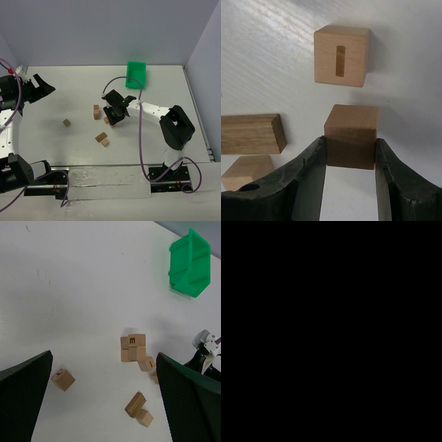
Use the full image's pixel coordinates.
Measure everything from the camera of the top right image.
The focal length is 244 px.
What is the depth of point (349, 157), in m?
0.143
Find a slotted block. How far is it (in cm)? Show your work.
Pixel: (342, 63)
Endpoints: (315, 53), (366, 58)
Apparent span = sqrt((366 - 315)^2 + (58 - 53)^2) = 51 px
Physical span: about 3.0 cm
Distance from the camera = focal length * physical span / apparent span = 244 * 3.0 / 51 = 14.4 cm
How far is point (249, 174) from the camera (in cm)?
19.3
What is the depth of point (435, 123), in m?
0.183
